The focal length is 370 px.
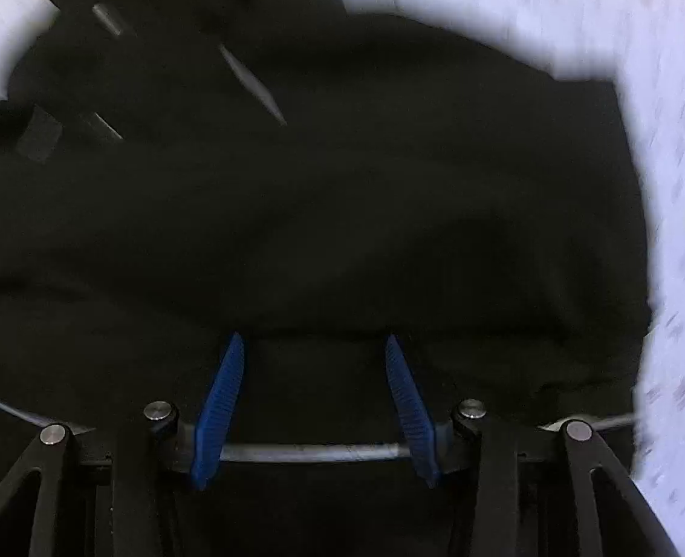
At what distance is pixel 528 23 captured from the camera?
6.85 inches

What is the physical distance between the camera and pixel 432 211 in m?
0.148

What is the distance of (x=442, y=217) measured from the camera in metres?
0.148

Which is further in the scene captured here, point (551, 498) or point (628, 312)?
point (628, 312)

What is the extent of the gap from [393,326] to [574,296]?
0.091 m

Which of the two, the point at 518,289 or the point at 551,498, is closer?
the point at 551,498

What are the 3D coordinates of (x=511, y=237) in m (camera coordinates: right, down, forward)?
(0.075, -0.017, 0.150)

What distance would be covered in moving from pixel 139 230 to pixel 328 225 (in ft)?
0.268

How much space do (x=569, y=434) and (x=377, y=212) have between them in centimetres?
10.8

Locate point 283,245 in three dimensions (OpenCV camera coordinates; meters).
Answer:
(-0.023, -0.013, 0.145)

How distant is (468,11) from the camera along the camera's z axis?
0.174m

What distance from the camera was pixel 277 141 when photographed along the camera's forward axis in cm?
14.8

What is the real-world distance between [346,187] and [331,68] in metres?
0.058

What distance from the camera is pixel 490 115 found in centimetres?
15.1

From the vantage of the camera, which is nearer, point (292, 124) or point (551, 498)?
point (551, 498)

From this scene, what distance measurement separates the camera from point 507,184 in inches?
5.93

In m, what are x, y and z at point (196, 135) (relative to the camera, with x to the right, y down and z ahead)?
(-0.066, -0.064, 0.147)

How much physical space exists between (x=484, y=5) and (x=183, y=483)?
27.7cm

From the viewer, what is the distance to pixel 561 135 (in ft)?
0.504

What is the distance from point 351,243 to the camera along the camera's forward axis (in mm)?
145

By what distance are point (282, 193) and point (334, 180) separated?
2.2 centimetres
